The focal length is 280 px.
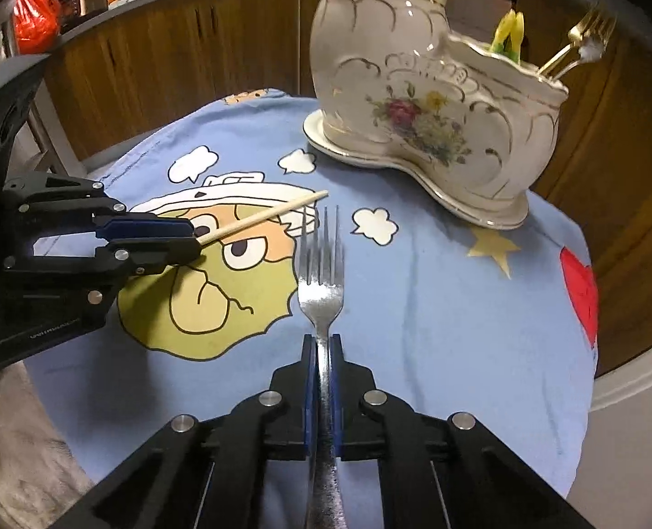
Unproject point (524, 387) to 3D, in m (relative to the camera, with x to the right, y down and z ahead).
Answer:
(0.111, 0.066, 0.115)

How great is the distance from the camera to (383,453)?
6.1 cm

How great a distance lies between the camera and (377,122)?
160 millimetres

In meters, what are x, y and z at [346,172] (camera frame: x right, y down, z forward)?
(0.016, -0.070, 0.205)

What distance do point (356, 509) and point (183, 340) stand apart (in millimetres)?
115

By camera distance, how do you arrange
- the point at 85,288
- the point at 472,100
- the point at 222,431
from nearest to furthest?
1. the point at 222,431
2. the point at 85,288
3. the point at 472,100

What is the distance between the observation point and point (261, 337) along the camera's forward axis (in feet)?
0.427

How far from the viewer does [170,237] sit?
0.455ft

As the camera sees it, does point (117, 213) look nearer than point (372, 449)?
No

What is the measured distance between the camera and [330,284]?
5.71 inches

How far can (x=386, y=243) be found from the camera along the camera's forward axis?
0.168m

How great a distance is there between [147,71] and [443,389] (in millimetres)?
1422

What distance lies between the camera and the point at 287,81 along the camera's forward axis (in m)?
1.162

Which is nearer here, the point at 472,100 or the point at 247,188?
the point at 472,100

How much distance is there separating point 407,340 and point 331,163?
0.479ft

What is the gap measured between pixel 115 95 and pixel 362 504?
58.89 inches

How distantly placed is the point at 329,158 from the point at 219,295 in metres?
0.138

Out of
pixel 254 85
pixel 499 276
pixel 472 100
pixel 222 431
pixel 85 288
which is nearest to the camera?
pixel 222 431

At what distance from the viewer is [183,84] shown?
960 millimetres

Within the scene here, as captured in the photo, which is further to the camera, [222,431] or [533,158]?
[533,158]

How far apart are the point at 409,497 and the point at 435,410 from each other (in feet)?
0.263

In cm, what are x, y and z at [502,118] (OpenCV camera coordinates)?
(8.8, -7.4, 10.6)

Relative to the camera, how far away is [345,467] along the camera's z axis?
9.5 cm
